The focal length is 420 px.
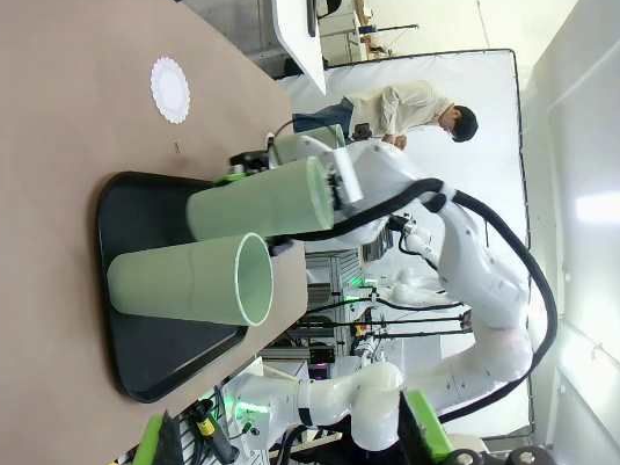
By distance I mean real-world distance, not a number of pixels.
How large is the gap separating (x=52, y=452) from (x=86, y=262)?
7.44 inches

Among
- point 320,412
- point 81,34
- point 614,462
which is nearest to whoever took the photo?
point 81,34

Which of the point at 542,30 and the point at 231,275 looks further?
the point at 542,30

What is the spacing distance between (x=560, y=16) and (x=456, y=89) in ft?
4.851

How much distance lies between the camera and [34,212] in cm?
31.0

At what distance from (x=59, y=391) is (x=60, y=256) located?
0.411 feet

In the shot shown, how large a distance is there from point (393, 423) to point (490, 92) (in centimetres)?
305.7

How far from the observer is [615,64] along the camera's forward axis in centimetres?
229.6

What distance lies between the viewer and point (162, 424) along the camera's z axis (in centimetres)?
11.0

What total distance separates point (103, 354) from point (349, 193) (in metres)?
0.361

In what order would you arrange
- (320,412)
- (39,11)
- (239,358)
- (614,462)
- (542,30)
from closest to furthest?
(39,11)
(239,358)
(320,412)
(614,462)
(542,30)

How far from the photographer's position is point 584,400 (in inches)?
111.62

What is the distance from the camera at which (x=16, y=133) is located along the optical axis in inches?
11.36

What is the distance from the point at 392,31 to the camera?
3.695 metres

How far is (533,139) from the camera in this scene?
355.7cm

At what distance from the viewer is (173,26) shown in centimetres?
55.4

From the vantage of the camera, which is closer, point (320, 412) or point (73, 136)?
point (73, 136)

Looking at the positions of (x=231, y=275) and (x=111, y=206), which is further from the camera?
(x=111, y=206)

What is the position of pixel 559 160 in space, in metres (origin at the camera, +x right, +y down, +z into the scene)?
(2.300, -0.685, 3.384)

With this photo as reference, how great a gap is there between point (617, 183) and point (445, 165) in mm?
1399

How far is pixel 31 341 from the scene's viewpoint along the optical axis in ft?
0.961

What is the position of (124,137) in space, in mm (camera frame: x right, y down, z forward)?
(-214, -113, 448)

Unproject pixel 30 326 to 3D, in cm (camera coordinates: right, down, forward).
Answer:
(-23.6, 7.7, 29.4)
